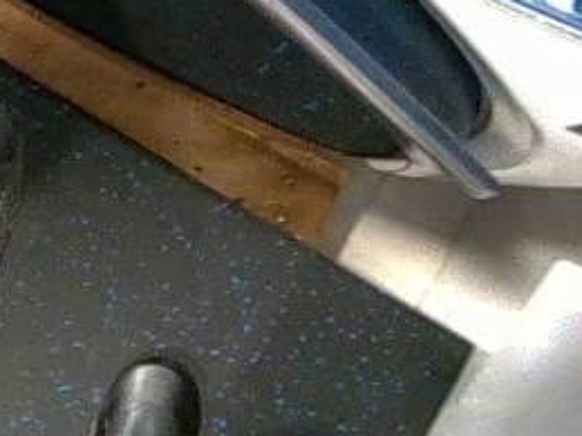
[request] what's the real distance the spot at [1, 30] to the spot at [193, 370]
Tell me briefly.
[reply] Just about 0.292 m.
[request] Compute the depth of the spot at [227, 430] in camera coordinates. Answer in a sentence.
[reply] That's 0.670 m.
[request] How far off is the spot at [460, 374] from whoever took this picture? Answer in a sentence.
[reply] Its depth is about 0.687 m.
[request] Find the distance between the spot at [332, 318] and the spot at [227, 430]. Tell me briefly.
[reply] Around 0.109 m.
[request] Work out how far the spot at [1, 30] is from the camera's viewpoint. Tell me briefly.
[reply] About 0.664 m.
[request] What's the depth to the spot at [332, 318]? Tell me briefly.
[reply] Looks like 0.679 m.
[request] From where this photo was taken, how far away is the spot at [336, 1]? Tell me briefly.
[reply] 0.186 m or so.
